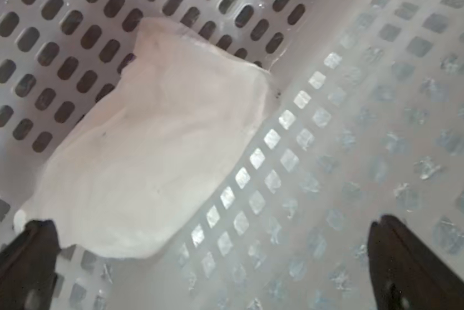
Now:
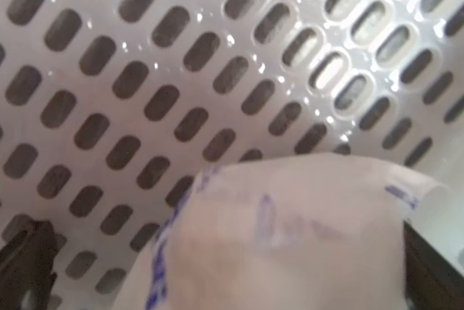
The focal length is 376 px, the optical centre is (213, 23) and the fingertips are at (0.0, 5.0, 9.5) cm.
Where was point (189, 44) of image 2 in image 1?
out of view
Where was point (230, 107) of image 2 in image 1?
[155, 9]
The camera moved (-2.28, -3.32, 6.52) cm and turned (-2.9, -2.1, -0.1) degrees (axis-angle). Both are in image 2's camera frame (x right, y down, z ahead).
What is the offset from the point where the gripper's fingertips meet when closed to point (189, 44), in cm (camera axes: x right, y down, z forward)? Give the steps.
Match in image 1: out of view, so can't triangulate
Depth by eye: about 8.9 cm
Right of the camera = (x - centre x) * depth / focal length = (189 - 213) * 8.9 / 376 = -0.6 cm
Down from the camera = (y - centre y) * depth / focal length = (44 - 23) * 8.9 / 376 = 0.5 cm
From the fingertips = (right, down, depth) - fingertips = (-0.6, 0.5, 8.9) - (0.0, 5.0, 9.5) = (-0.6, -4.5, -0.6) cm
If I closed now, would that point be between the fingertips? no
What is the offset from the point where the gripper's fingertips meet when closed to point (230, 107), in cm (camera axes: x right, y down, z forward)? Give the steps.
Match in image 1: (155, 9)
Lens distortion: small
With the camera's turn undone = (155, 9) rotated by (2.9, 2.1, 0.1) degrees = (169, -10)
Disparity in y = -10 - 107 = -117 px
Pixels from centre = -10 - 23 = -33 px
Depth = (focal length * move down - pixels from centre * move ahead) / disparity = (376 * (-3.32) - (-33) * 6.52) / (-117) = (-1248.32 - (-215.16)) / (-117) = -1033.16 / (-117) = 8.8 cm
Right of the camera = (x - centre x) * depth / focal length = (230 - 213) * 8.8 / 376 = 0.4 cm
Down from the camera = (y - centre y) * depth / focal length = (107 - 23) * 8.8 / 376 = 2.0 cm
From the fingertips = (right, down, depth) - fingertips = (0.4, 2.0, 8.8) - (0.0, 5.0, 9.5) = (0.4, -3.0, -0.7) cm
If I closed now, would that point be between the fingertips? no
